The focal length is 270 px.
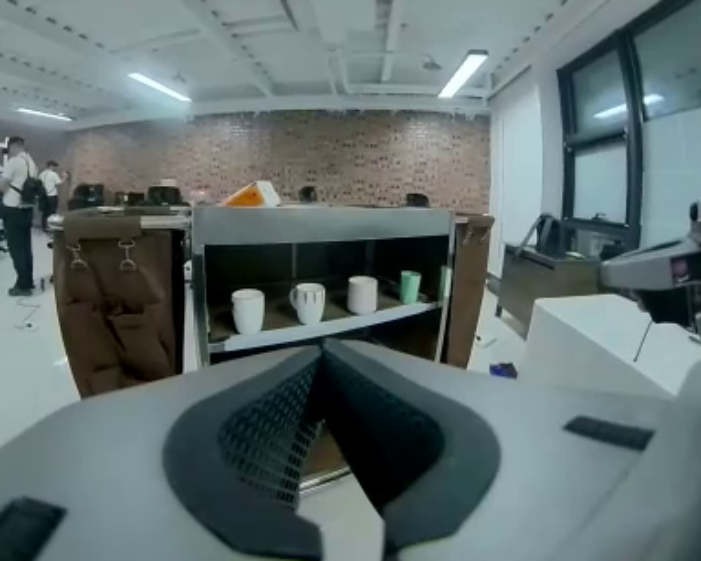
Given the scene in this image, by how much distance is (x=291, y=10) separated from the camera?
1.482m

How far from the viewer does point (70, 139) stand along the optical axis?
353.9 centimetres

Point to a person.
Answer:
[19, 212]

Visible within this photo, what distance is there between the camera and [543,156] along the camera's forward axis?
8.430ft

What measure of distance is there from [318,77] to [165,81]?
2.155 m

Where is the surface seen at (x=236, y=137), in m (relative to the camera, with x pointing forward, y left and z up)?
(3.717, 1.806, 2.214)

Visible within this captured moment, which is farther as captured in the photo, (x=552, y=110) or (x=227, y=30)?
(x=552, y=110)

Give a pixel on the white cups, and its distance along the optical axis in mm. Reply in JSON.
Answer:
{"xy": [307, 304], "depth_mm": 702}

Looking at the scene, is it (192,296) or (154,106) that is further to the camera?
(154,106)

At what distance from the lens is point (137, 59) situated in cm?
216.2

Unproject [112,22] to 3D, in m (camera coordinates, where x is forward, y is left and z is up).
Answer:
(1.358, 2.387, 2.451)

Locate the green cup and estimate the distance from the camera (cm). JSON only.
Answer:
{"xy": [409, 287], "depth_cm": 89.9}

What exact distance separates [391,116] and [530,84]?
198.0cm

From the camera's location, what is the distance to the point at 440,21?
1.886 metres

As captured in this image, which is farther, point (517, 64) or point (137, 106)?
point (137, 106)

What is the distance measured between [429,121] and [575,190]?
7.415 feet

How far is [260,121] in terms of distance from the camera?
3.665 meters

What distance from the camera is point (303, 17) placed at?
160.6 centimetres

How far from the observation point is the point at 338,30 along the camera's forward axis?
172.1 cm

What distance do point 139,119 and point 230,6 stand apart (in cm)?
336.9
